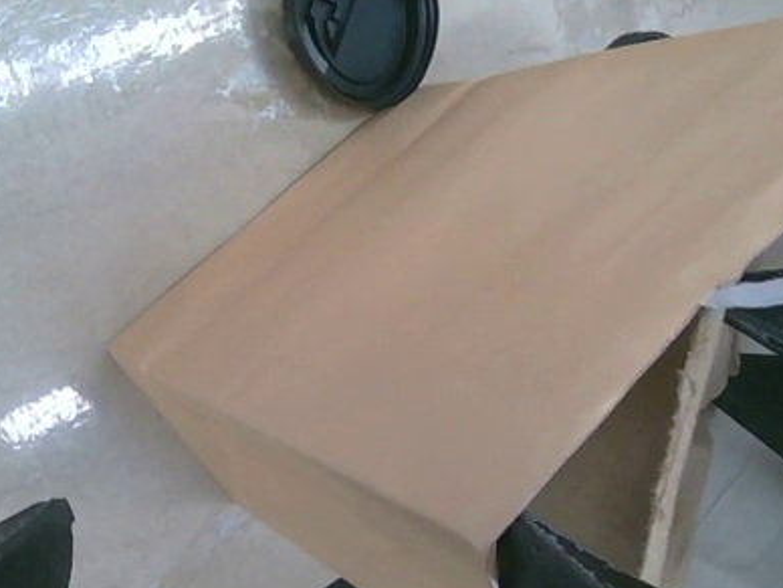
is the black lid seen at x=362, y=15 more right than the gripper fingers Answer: yep
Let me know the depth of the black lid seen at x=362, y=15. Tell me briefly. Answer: Somewhere near 39.1 centimetres.
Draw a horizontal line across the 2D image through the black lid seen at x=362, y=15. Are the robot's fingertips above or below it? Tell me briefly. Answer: The robot's fingertips appear below the black lid seen at x=362, y=15 in the 2D image.
